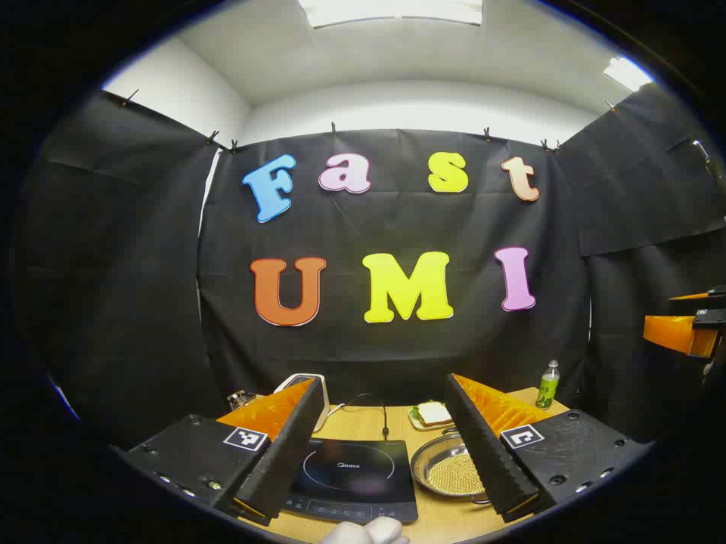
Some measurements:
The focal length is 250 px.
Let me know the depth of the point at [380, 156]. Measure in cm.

93 cm

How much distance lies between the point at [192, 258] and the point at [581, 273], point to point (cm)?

163 cm

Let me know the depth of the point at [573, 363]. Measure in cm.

67 cm

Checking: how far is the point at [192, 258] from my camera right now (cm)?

78 cm

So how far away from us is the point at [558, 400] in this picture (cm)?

67 cm

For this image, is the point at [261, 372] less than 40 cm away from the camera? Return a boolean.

False

